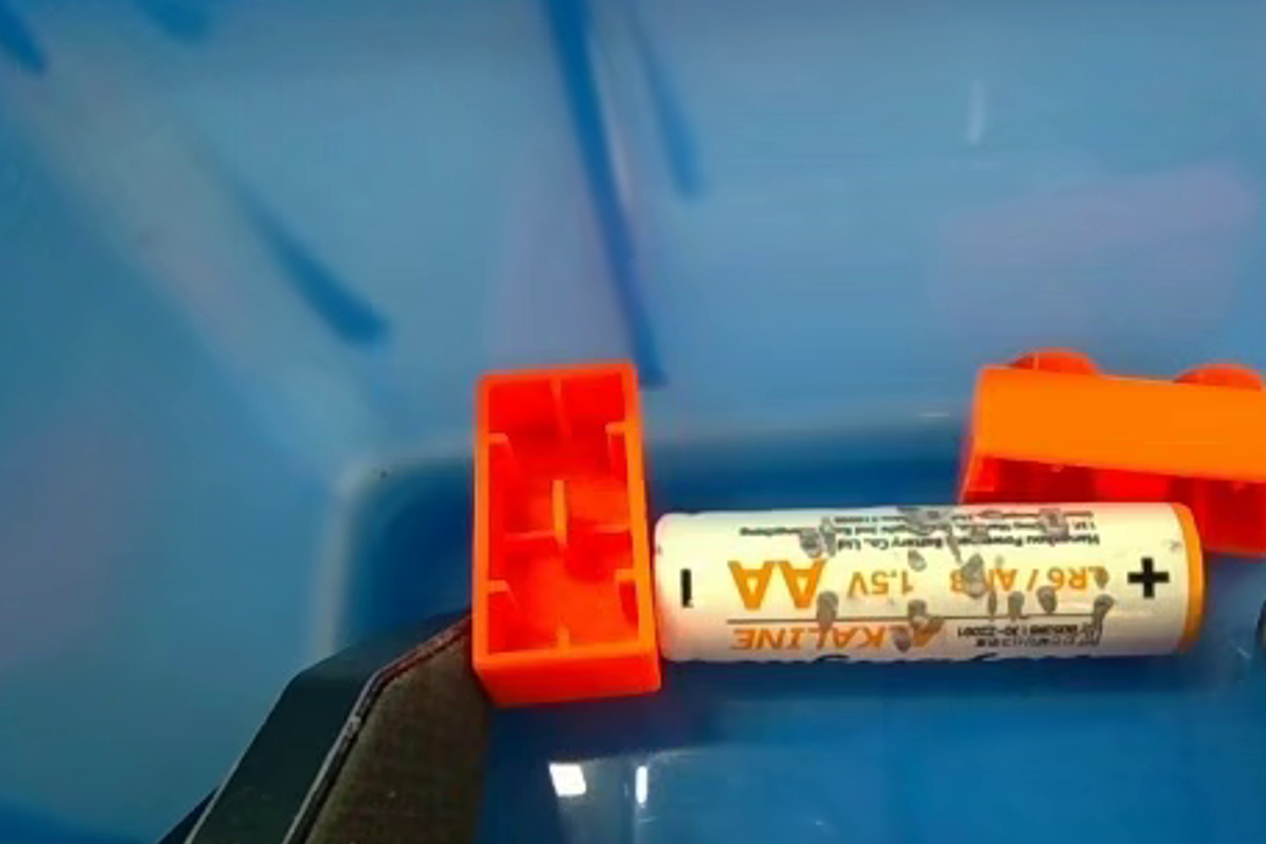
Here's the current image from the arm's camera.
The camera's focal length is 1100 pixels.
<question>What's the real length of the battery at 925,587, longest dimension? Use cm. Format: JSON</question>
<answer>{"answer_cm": 5}</answer>
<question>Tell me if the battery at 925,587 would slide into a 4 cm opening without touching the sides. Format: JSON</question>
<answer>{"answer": true}</answer>
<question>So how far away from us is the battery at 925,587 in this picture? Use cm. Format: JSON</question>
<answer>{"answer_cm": 11}</answer>
